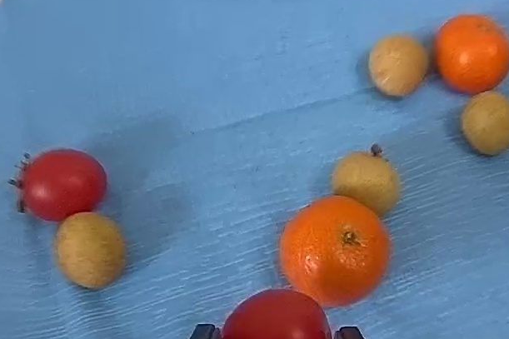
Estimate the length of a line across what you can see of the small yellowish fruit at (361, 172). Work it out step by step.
Real size ≈ 2.4 cm
Endpoints: (339, 161), (399, 191)
Apparent size = √((399 − 339)² + (191 − 161)²) = 67 px
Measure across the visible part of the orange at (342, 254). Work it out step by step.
Real size ≈ 3.5 cm
Endpoints: (288, 222), (381, 277)
Apparent size = √((381 − 288)² + (277 − 222)²) = 108 px
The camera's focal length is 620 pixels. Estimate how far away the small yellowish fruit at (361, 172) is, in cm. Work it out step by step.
Depth = focal length × real size / apparent size = 620 × 2.4 / 67 = 22.2 cm
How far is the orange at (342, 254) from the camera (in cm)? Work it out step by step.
Depth = focal length × real size / apparent size = 620 × 3.5 / 108 = 20.1 cm
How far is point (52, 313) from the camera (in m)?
0.202
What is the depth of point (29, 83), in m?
0.254
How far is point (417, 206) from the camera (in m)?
0.231
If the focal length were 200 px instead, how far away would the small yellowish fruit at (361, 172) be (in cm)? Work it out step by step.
Depth = focal length × real size / apparent size = 200 × 2.4 / 67 = 7.2 cm
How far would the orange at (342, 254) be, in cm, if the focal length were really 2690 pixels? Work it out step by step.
Depth = focal length × real size / apparent size = 2690 × 3.5 / 108 = 87.2 cm
